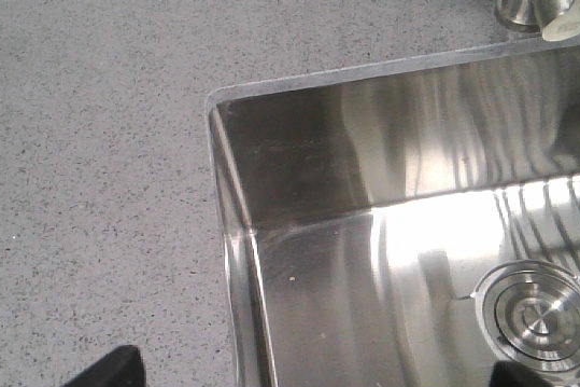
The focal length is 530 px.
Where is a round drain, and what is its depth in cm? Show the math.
Location: (536, 318)
Edges: (510, 264), (563, 371)
Apparent size = sqrt((563 - 510)**2 + (371 - 264)**2) = 119 px
Real size ~ 11.5 cm
Depth = focal length * real size / apparent size = 530 * 11.5 / 119 = 51.2 cm
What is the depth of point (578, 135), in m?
0.555
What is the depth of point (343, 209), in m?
0.591
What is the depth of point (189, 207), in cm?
37.8
